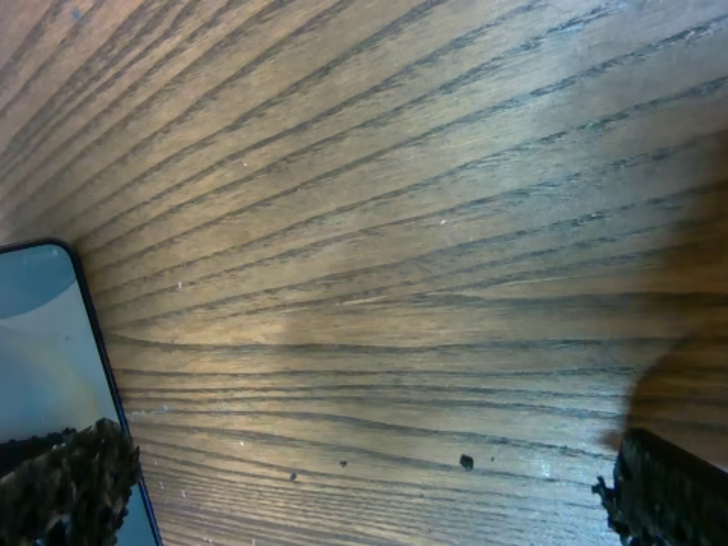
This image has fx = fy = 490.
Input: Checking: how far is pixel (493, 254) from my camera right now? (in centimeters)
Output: I'd say 10.4 cm.
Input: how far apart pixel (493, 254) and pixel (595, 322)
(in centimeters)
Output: Estimated: 2.4 cm.
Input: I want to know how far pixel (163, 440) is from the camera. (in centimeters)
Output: Roughly 18.8 cm from the viewpoint.
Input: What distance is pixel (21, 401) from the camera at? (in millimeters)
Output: Close to 171 mm.
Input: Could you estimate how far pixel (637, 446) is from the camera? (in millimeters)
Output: It's roughly 86 mm from the lens.
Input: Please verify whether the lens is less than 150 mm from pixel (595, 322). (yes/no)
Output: Yes
